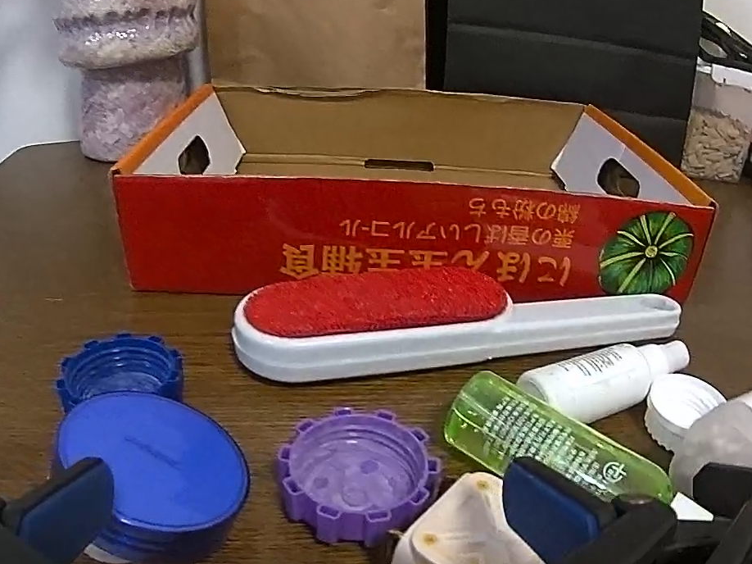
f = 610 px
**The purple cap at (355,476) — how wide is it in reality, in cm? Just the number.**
5.4

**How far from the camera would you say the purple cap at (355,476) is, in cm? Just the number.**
20.1

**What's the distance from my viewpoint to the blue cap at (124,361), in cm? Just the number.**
25.8

